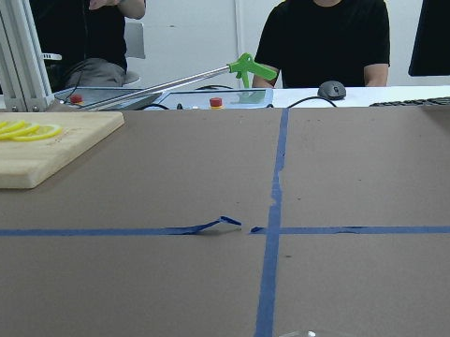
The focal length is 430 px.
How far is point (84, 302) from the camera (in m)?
0.264
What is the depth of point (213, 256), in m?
0.309
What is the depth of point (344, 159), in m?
0.479
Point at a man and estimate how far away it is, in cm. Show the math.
Position in the image: (314, 41)
Edges: (259, 43), (389, 43)
Apparent span = 389 − 259 = 130 px
Actual span ≈ 47.9 cm
Depth = focal length × actual span ÷ apparent span = 430 × 47.9 ÷ 130 = 158.4 cm
